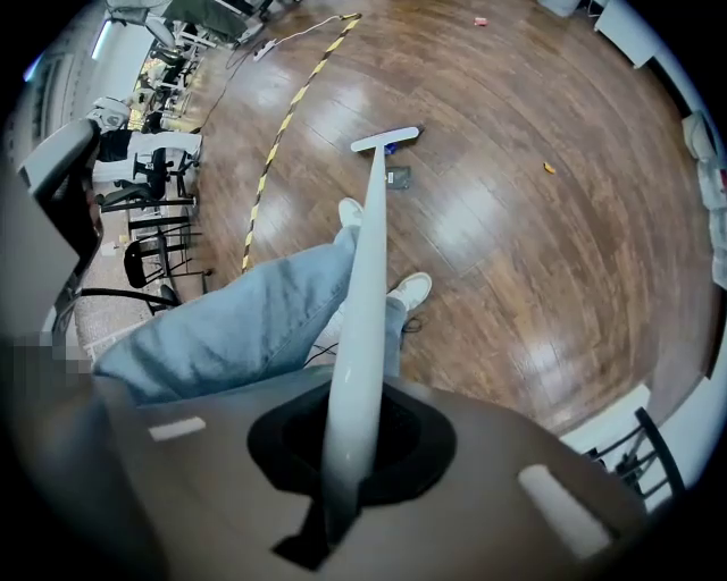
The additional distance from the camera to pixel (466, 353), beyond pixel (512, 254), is 15.2 cm.
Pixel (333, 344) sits 89.1 cm from the camera.
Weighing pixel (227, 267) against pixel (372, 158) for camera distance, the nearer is pixel (372, 158).
